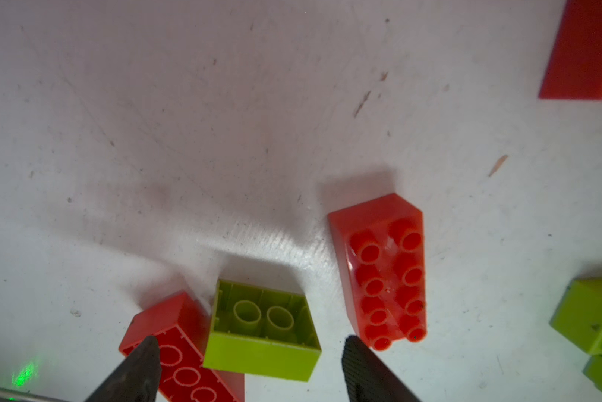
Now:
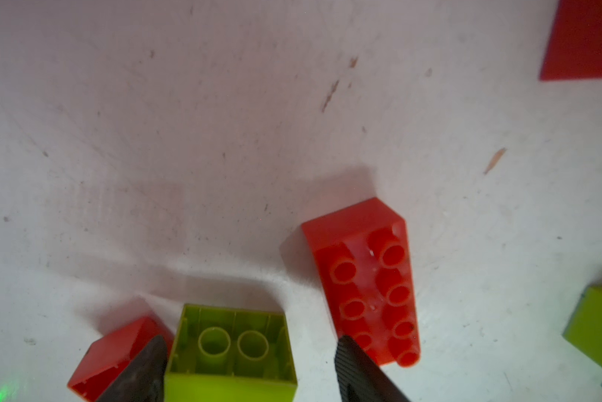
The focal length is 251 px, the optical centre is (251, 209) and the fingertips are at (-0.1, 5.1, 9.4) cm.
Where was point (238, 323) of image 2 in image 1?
[265, 300]
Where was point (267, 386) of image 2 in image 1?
[295, 351]
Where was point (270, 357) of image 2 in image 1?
[296, 331]
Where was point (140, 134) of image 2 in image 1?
[196, 130]
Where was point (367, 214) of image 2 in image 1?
[388, 206]
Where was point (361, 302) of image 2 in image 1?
[381, 281]
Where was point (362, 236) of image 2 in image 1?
[385, 223]
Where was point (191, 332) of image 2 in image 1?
[225, 307]
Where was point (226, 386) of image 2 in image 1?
[260, 346]
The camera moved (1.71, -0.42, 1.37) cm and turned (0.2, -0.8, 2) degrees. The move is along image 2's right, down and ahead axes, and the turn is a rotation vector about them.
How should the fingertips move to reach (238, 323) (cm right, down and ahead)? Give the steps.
Same point in image 1: (265, 300)
Lens distortion: small
Without the rotation = (265, 300) rotated by (-0.2, 0.8, -2) degrees = (272, 300)
Parallax in x = 272 − 238 = 34 px
Pixels from centre = 272 − 251 = 21 px
Depth = (focal length × move right − pixels from centre × move ahead) ÷ parallax = (251 × 1.71 − 21 × 1.37) ÷ 34 = (429.21 − 28.77) ÷ 34 = 400.44 ÷ 34 = 11.8 cm
Right of the camera ≈ -0.6 cm
Down from the camera ≈ 5.0 cm
Offset = (right, down, depth) − fingertips = (-0.6, 5.0, 11.8) − (-0.1, 5.1, 9.4) = (-0.5, -0.1, 2.4) cm
If I closed now, would that point be between the fingertips? no
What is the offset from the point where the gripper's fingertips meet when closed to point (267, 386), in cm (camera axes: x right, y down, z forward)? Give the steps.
Same point in image 1: (295, 351)
Lens distortion: small
Without the rotation = (295, 351) rotated by (-0.2, 0.8, -2) degrees = (304, 351)
Parallax in x = 304 − 267 = 37 px
Pixels from centre = 304 − 251 = 53 px
Depth = (focal length × move right − pixels from centre × move ahead) ÷ parallax = (251 × 1.71 − 53 × 1.37) ÷ 37 = (429.21 − 72.61) ÷ 37 = 356.6 ÷ 37 = 9.6 cm
Right of the camera ≈ 0.6 cm
Down from the camera ≈ 6.4 cm
Offset = (right, down, depth) − fingertips = (0.6, 6.4, 9.6) − (-0.1, 5.1, 9.4) = (0.7, 1.3, 0.2) cm
If I closed now, would that point be between the fingertips? maybe
